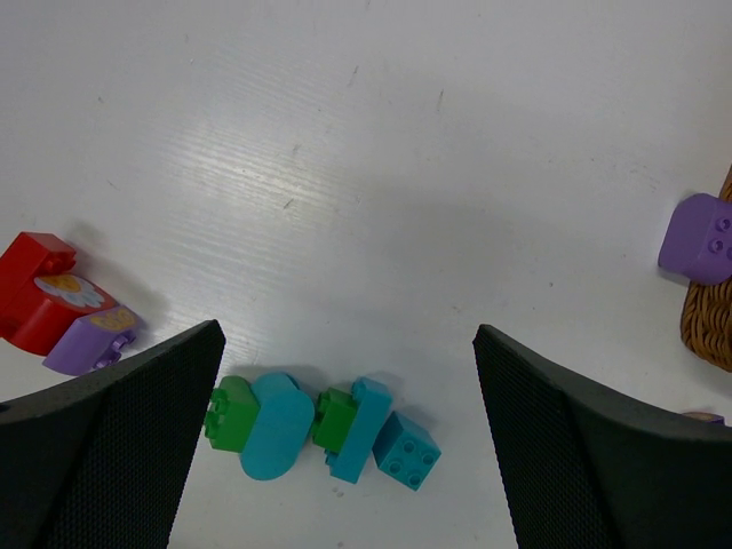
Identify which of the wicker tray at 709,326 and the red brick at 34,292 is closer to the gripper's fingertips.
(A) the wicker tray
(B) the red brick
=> B
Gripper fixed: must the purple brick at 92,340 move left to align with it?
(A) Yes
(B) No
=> B
